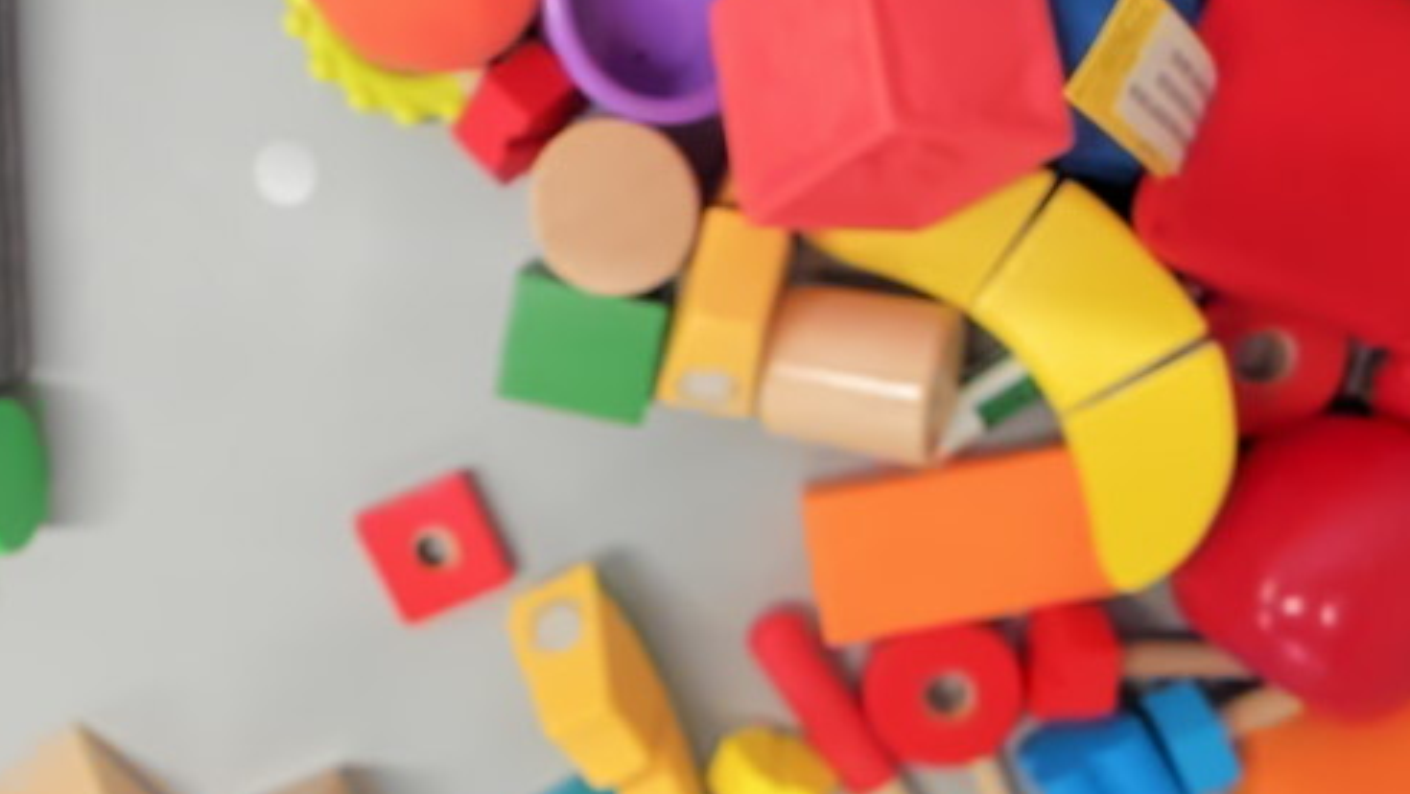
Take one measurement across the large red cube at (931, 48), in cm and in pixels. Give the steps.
Real size ≈ 7.7 cm
Edge pixels: (719, 78), (1055, 32)
Size in pixels = √((1055 − 719)² + (78 − 32)²) = 339 px
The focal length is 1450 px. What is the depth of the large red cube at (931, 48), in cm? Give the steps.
Distance from the camera = focal length × real size / size in pixels = 1450 × 7.7 / 339 = 32.9 cm
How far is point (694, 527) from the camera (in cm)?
42.9
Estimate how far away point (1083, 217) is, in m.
0.362
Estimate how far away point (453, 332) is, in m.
0.412
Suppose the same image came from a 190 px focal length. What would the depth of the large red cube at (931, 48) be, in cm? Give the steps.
Distance from the camera = focal length × real size / size in pixels = 190 × 7.7 / 339 = 4.3 cm
